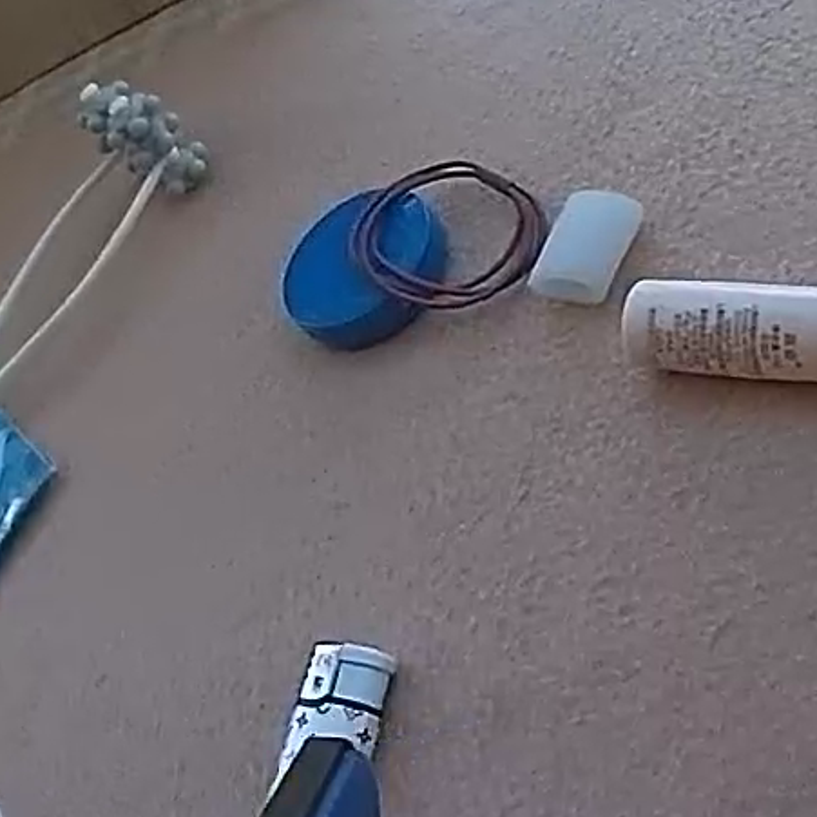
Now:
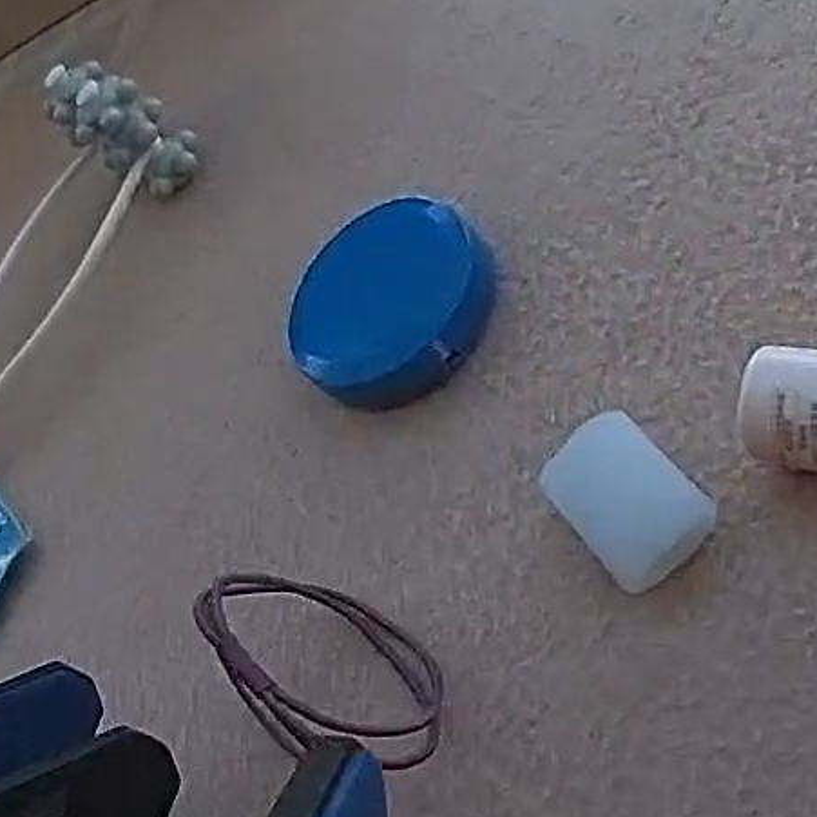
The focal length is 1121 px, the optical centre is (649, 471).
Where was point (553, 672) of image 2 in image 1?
[481, 532]
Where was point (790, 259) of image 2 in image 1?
[673, 227]
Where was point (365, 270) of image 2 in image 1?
[343, 245]
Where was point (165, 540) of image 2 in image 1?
[173, 461]
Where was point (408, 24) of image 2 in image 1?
[384, 59]
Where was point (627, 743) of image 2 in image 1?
[536, 579]
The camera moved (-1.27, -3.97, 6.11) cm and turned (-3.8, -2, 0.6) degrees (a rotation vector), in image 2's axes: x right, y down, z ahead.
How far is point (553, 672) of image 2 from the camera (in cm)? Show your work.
Match in image 1: (481, 532)
Lens distortion: small
Without the rotation = (481, 532) rotated by (3.8, 2, -0.6) degrees = (521, 459)
Disparity in y = 459 − 672 = -213 px
Pixels from centre = 459 − 471 = -12 px
Depth = (focal length × move down − pixels from centre × move ahead) ÷ disparity = (1121 × (-3.97) − (-12) × 6.11) ÷ (-213) = (-4450.37 − (-73.32)) ÷ (-213) = -4377.05 ÷ (-213) = 20.5 cm
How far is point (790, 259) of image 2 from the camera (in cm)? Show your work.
Match in image 1: (673, 227)
Lens distortion: small
Without the rotation = (673, 227) rotated by (3.8, 2, -0.6) degrees = (710, 147)
Disparity in y = 147 − 259 = -112 px
Pixels from centre = 147 − 471 = -324 px
Depth = (focal length × move down − pixels from centre × move ahead) ÷ disparity = (1121 × (-3.97) − (-324) × 6.11) ÷ (-112) = (-4450.37 − (-1979.64)) ÷ (-112) = -2470.73 ÷ (-112) = 22.1 cm
